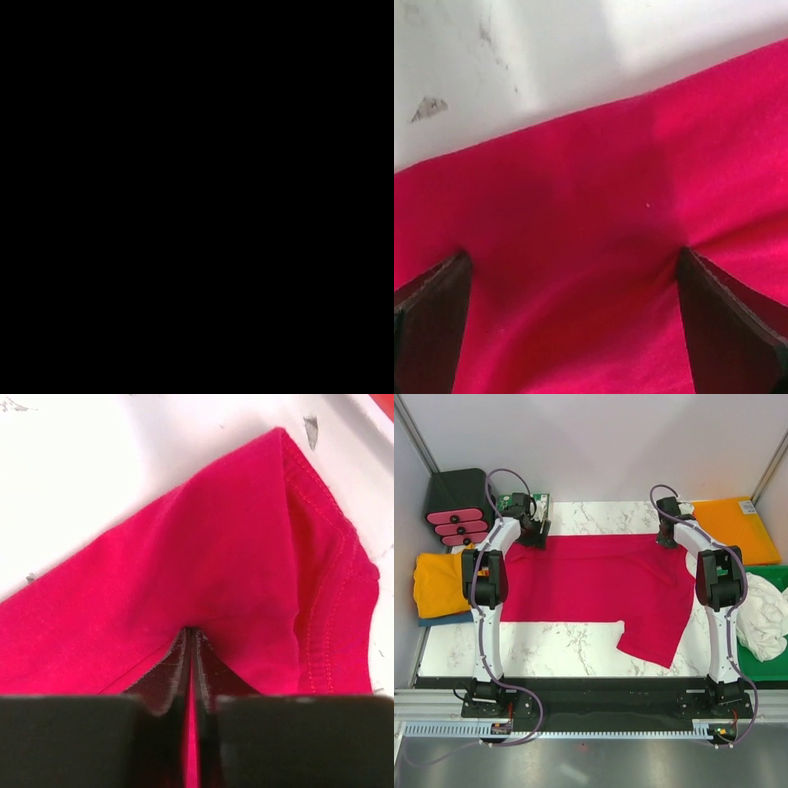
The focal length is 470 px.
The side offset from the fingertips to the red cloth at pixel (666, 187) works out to 2.8 cm right.
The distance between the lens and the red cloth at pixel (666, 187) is 13.7 cm.
